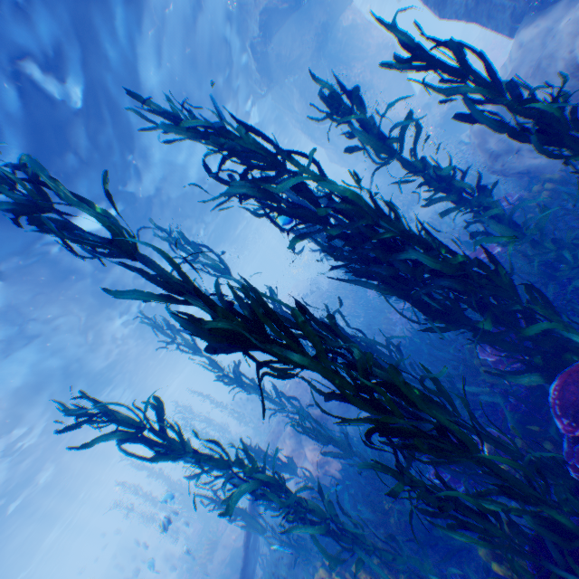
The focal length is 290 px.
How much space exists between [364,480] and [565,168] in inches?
352

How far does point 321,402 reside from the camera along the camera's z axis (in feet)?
52.0

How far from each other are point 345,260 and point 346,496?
6.18 meters

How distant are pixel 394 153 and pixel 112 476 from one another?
58.4 m

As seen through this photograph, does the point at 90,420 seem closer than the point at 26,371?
Yes

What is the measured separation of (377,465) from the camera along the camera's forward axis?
9.59 feet

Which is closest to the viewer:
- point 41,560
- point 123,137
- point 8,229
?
point 8,229

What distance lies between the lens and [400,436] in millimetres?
2770

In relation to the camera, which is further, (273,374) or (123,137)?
(123,137)

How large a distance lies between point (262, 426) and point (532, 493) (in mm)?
20887

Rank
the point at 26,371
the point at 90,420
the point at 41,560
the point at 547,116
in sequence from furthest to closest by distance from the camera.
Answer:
the point at 41,560
the point at 26,371
the point at 90,420
the point at 547,116

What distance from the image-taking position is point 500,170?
7812mm

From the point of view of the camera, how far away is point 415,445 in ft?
8.66

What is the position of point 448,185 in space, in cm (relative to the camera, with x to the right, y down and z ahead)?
(273, -178, 498)

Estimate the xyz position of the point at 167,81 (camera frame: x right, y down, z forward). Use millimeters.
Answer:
(-4558, -7777, 10844)

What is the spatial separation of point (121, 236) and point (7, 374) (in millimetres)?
13489

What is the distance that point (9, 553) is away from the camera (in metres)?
22.1

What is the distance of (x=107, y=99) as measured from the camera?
894cm

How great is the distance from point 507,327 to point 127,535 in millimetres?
56872

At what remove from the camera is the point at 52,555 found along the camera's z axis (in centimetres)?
3575

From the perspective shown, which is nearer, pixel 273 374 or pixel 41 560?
pixel 273 374

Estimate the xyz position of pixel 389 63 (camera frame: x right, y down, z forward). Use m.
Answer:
(1.26, -2.85, 3.65)

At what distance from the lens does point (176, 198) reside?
640 inches
